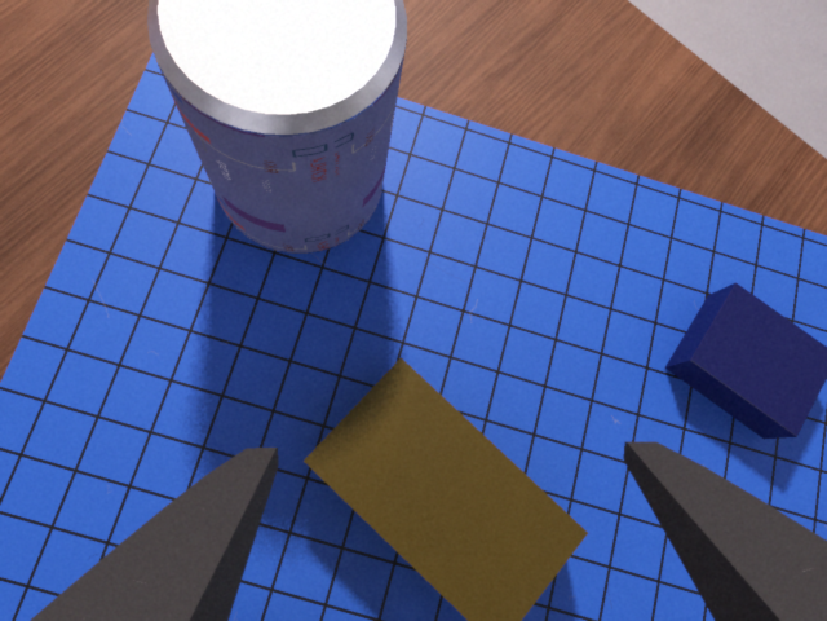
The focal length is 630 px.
Which direction, left or right, aligns the end effector with the can? Reply in plain English.
=> Easy: left.
State the distance between the gripper fingertips and the block at (446, 498). Reply in plain English.
=> It measures 8.1 cm.
How much more must the gripper move forward for its fingers to be level with the can? Reply in plain English.
=> 4.1 cm along the approach axis.
left or right of the jaws: the block at (751, 362)
Reply in plain English.
=> Looks like right.
Up or down in my own frame, to aim at the can? Reply in plain English.
=> Up in the wrist-cam view.
Give the depth of the block at (751, 362) relative to the camera. Reply in plain English.
=> Maybe 26.7 cm.
